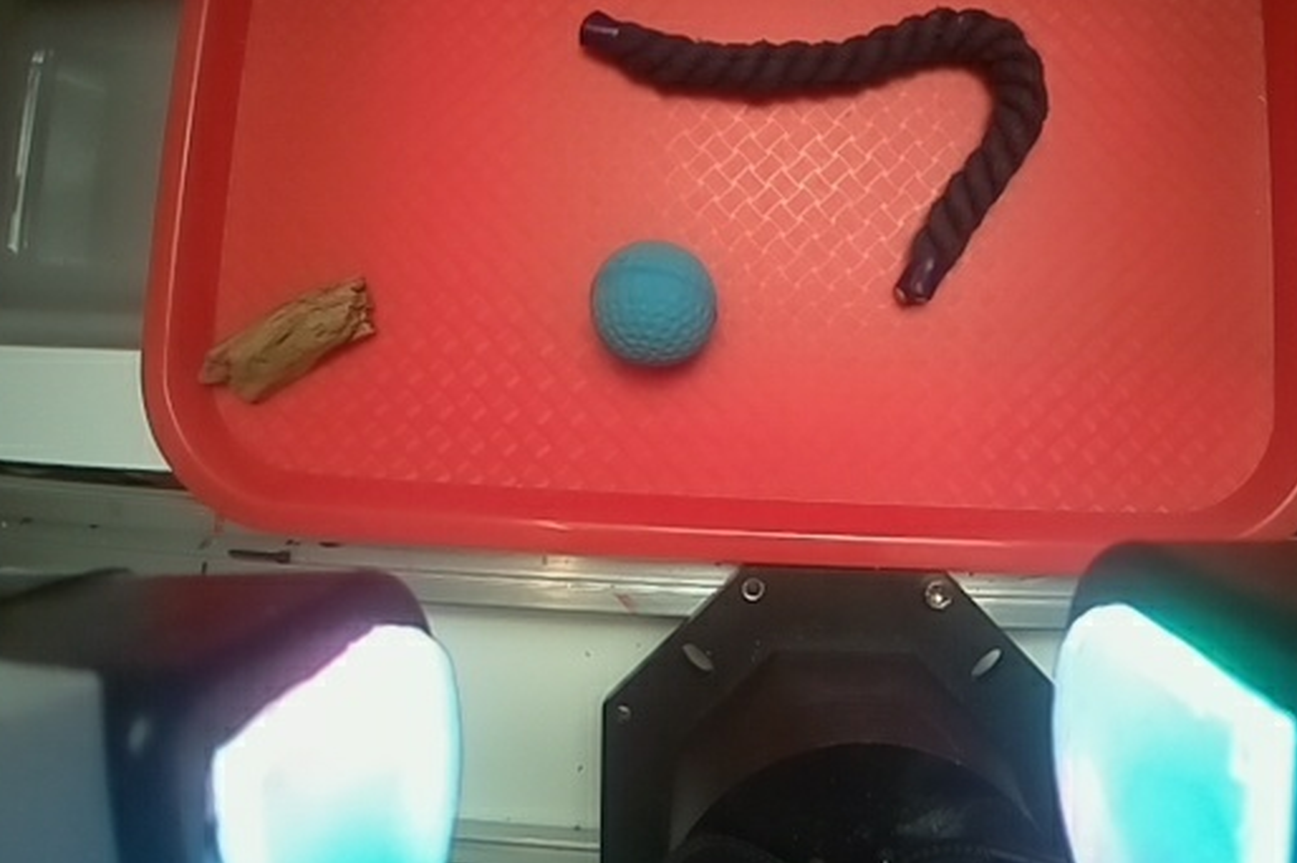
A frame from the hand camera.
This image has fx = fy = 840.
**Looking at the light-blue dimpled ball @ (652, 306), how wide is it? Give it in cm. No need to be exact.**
4 centimeters.

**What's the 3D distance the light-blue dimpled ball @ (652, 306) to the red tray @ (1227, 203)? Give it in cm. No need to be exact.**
22 centimeters.

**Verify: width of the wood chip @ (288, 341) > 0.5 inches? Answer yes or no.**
Yes.

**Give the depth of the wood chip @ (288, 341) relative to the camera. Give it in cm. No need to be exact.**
29 centimeters.

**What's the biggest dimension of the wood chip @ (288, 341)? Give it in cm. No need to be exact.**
7 centimeters.

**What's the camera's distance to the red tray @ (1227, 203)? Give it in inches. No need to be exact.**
12 inches.

